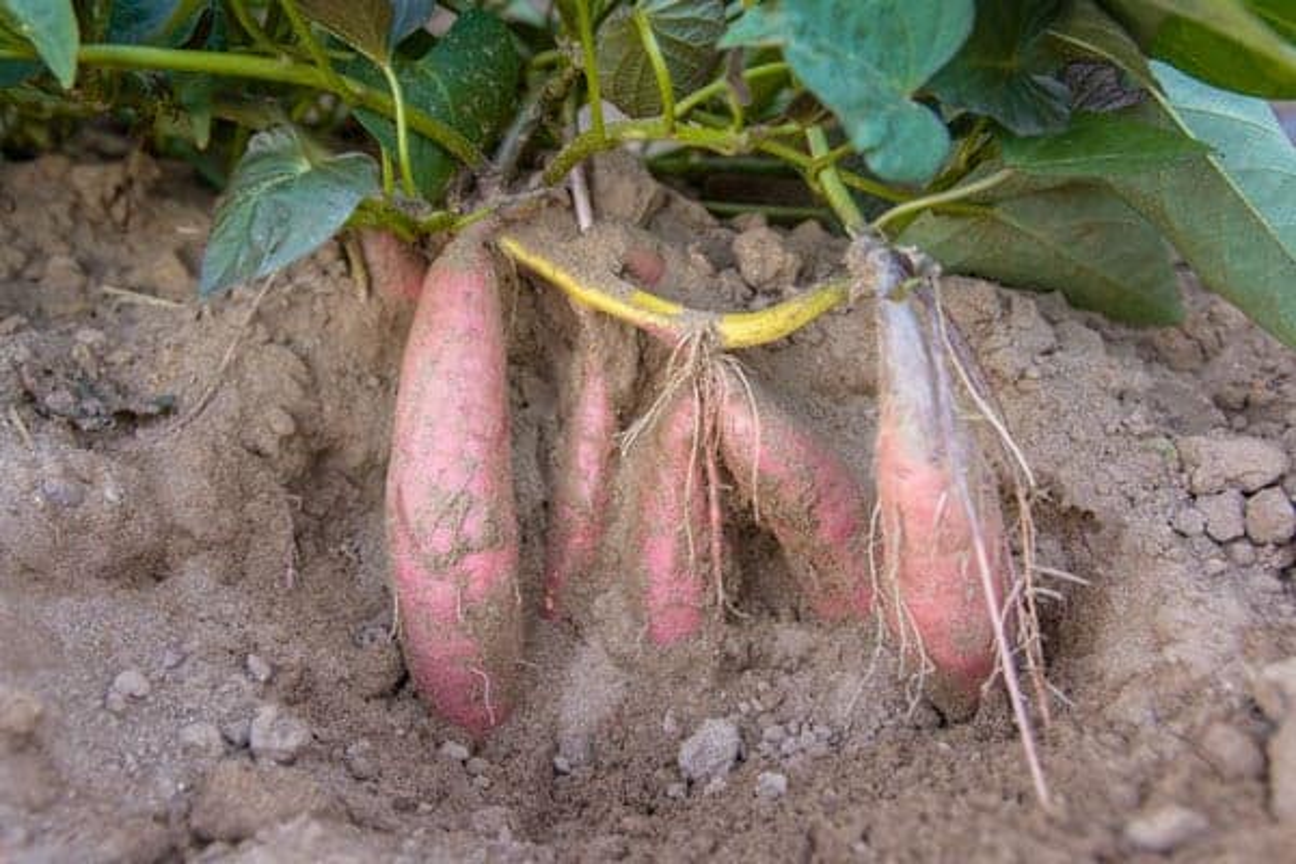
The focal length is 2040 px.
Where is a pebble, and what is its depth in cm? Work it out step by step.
Pixel: (1232, 463)
Edge pixels: (1180, 456), (1290, 465)
Size in the image = √((1290 - 1180)² + (465 - 456)²) = 110 px
Physical size ≈ 3.9 cm
Depth = focal length × physical size / size in the image = 2040 × 3.9 / 110 = 72.3 cm
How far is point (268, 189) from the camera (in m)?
0.698
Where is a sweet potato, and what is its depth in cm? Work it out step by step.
Pixel: (456, 493)
Edge pixels: (452, 243), (469, 731)
Size in the image = √((469 - 452)² + (731 - 243)²) = 488 px
Physical size ≈ 17.4 cm
Depth = focal length × physical size / size in the image = 2040 × 17.4 / 488 = 72.7 cm
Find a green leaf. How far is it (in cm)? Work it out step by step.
Pixel: (1061, 251)
Edge pixels: (916, 221), (1173, 275)
Size in the image = √((1173 - 916)² + (275 - 221)²) = 263 px
Physical size ≈ 9.9 cm
Depth = focal length × physical size / size in the image = 2040 × 9.9 / 263 = 76.8 cm
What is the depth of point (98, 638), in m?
0.676
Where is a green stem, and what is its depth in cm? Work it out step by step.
Pixel: (940, 197)
Edge pixels: (871, 225), (1011, 173)
Size in the image = √((1011 - 871)² + (225 - 173)²) = 149 px
Physical size ≈ 5.1 cm
Depth = focal length × physical size / size in the image = 2040 × 5.1 / 149 = 69.8 cm
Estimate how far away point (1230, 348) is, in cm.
81.6
